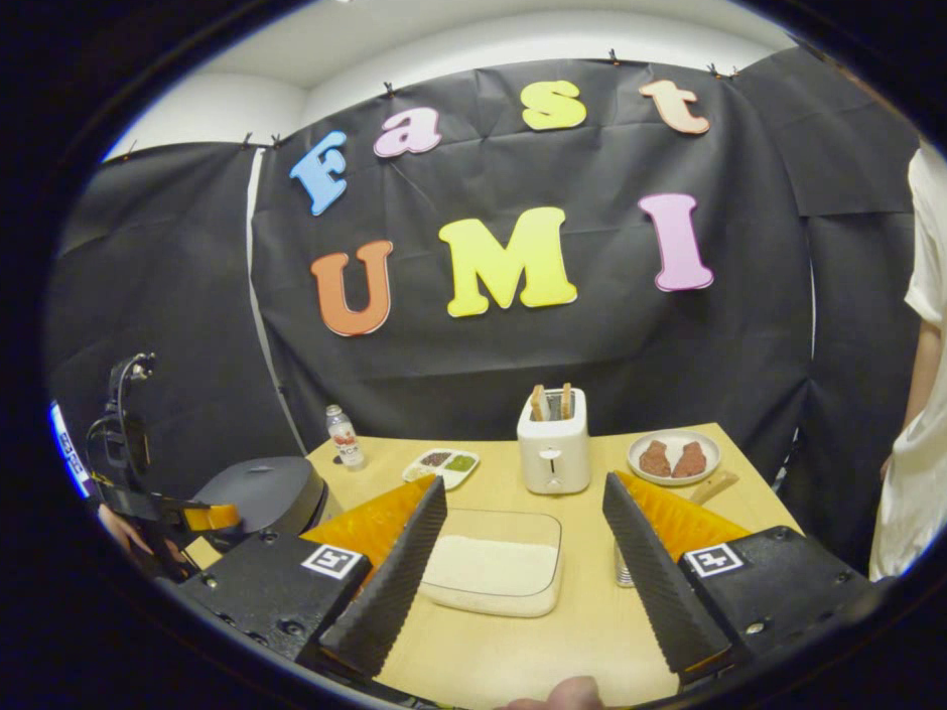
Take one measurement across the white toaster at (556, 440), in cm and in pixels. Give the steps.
Actual size ≈ 12.2 cm
Edge pixels: (518, 443), (588, 439)
Size in pixels = √((588 - 518)² + (443 - 439)²) = 70 px
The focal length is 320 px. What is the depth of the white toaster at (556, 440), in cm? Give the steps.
Depth = focal length · actual size / size in pixels = 320 · 12.2 / 70 = 55.8 cm
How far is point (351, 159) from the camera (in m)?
0.778
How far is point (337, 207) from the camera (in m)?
0.820
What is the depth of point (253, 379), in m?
0.798
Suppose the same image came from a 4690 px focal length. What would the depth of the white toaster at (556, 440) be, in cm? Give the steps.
Depth = focal length · actual size / size in pixels = 4690 · 12.2 / 70 = 817.4 cm
